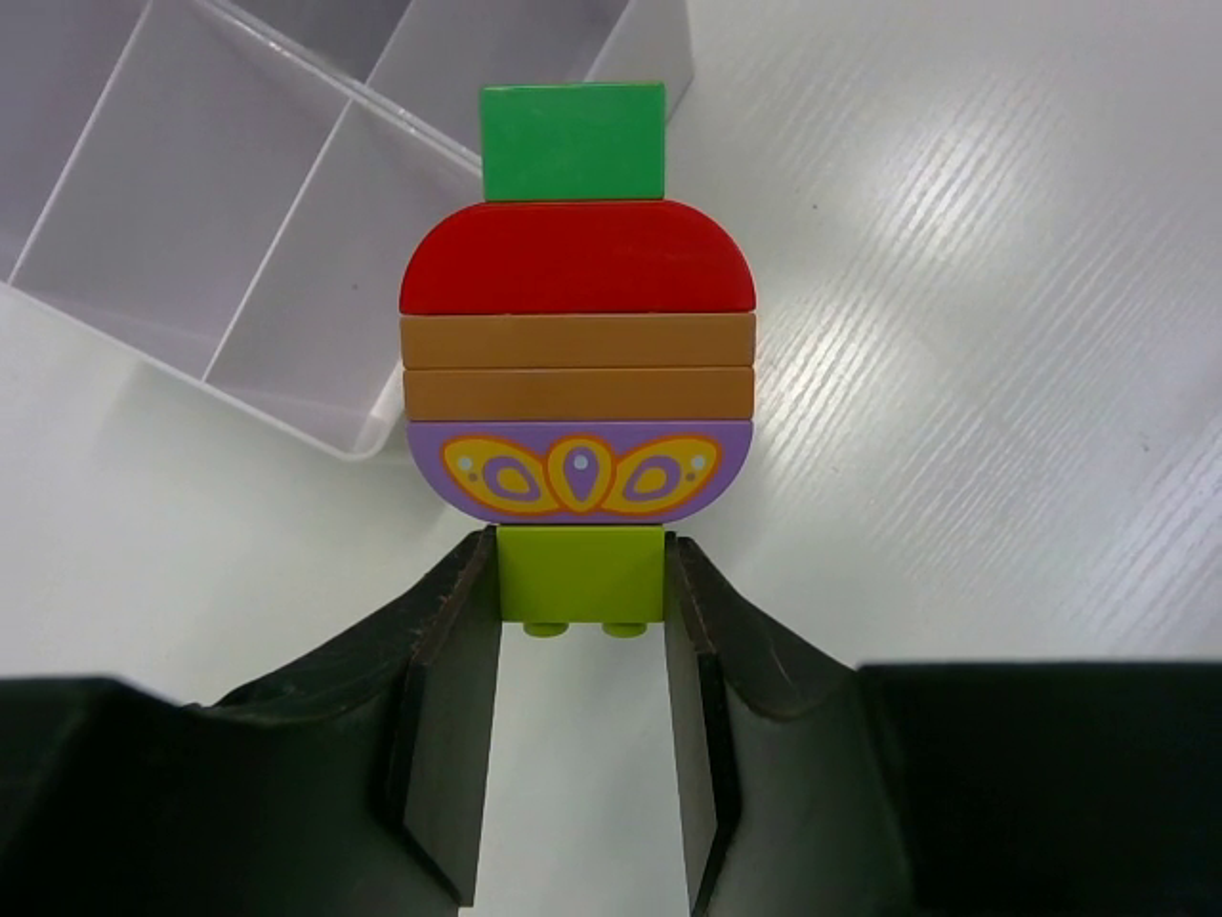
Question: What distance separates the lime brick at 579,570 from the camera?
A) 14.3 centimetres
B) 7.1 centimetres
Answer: A)

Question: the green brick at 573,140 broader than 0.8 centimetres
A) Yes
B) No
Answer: A)

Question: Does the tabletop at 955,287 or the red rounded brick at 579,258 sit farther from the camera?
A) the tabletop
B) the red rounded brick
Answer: A)

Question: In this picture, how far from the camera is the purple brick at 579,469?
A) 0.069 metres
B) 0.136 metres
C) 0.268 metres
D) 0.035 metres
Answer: B)

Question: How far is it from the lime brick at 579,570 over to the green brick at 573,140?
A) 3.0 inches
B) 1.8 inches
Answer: A)

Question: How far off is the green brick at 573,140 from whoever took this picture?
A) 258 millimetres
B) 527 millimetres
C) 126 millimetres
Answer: C)

